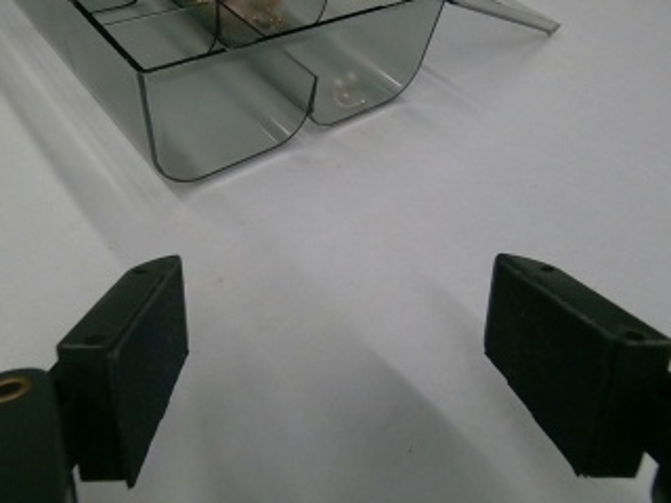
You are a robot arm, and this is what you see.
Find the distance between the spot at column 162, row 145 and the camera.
5.0 in.
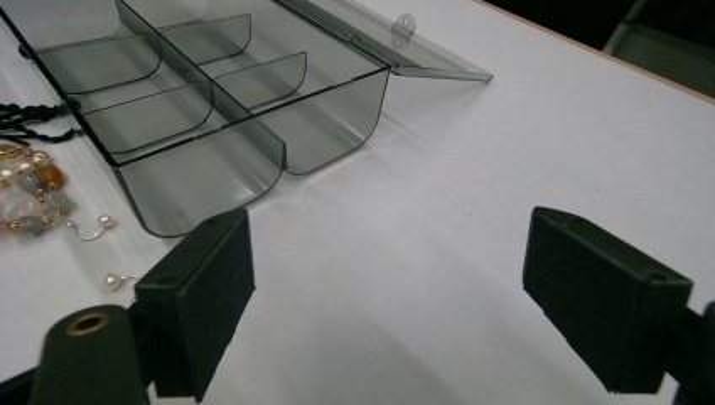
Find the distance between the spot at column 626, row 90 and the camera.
11.5 in.
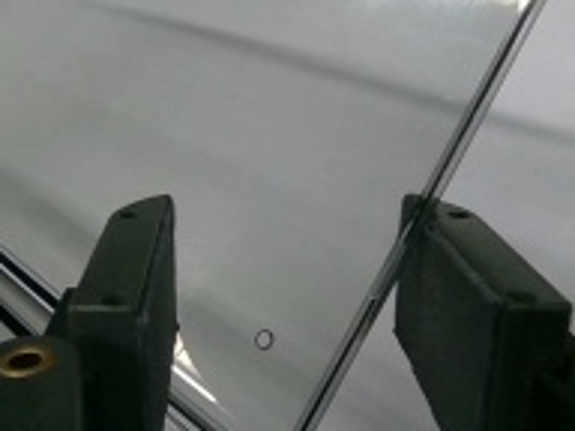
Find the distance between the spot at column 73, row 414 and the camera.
2.3 in.
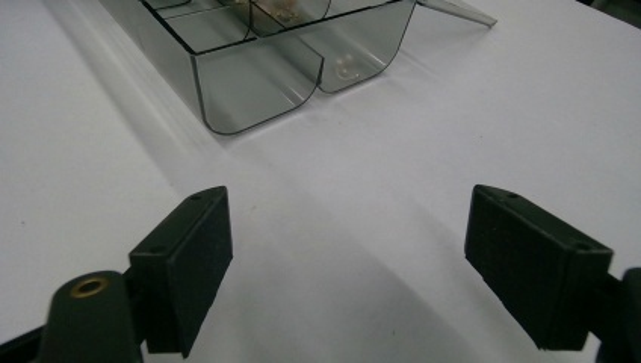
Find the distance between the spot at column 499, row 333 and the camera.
4.4 in.
